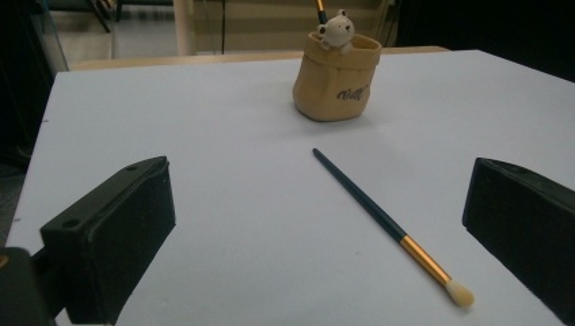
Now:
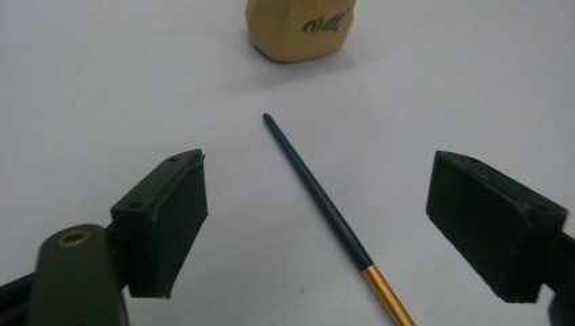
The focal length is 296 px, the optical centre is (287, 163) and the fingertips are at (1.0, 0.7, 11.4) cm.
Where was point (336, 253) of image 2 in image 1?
[377, 231]
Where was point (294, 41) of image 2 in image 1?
[331, 105]
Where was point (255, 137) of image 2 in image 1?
[308, 163]
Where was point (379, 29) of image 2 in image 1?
[388, 104]
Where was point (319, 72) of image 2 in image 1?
[348, 128]
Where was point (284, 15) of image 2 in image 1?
[324, 86]
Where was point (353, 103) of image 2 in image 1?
[376, 147]
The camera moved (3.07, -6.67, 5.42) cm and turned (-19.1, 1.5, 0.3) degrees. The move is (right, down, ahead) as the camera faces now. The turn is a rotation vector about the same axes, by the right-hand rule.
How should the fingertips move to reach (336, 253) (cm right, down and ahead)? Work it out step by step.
Match in image 1: (377, 231)
Lens distortion: small
Without the rotation = (377, 231) rotated by (19.1, -1.5, -0.3) degrees = (367, 130)
Parallax in y = 130 - 253 = -123 px
Pixels from centre = 130 - 163 = -33 px
Depth = (focal length * move down - pixels from centre * move ahead) / parallax = (296 * (-6.67) - (-33) * 5.42) / (-123) = (-1974.32 - (-178.86)) / (-123) = -1795.46 / (-123) = 14.6 cm
Right of the camera = (x - centre x) * depth / focal length = (336 - 287) * 14.6 / 296 = 2.4 cm
Down from the camera = (y - centre y) * depth / focal length = (253 - 163) * 14.6 / 296 = 4.4 cm
From the fingertips = (right, down, depth) - fingertips = (2.4, 4.4, 14.6) - (1.0, 0.7, 11.4) = (1.4, 3.7, 3.2) cm
Would closing now pinch that exact spot? no
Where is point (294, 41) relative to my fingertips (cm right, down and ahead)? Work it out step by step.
Match in image 1: (331, 105)
Lens distortion: small
Without the rotation = (331, 105) rotated by (19.1, -1.5, -0.3) degrees = (328, -9)
Parallax in y = -9 - 41 = -50 px
Pixels from centre = -9 - 163 = -172 px
Depth = (focal length * move down - pixels from centre * move ahead) / parallax = (296 * (-6.67) - (-172) * 5.42) / (-50) = (-1974.32 - (-932.24)) / (-50) = -1042.08 / (-50) = 20.8 cm
Right of the camera = (x - centre x) * depth / focal length = (294 - 287) * 20.8 / 296 = 0.5 cm
Down from the camera = (y - centre y) * depth / focal length = (41 - 163) * 20.8 / 296 = -8.6 cm
From the fingertips = (right, down, depth) - fingertips = (0.5, -8.6, 20.8) - (1.0, 0.7, 11.4) = (-0.5, -9.3, 9.4) cm
Would closing now pinch that exact spot? no
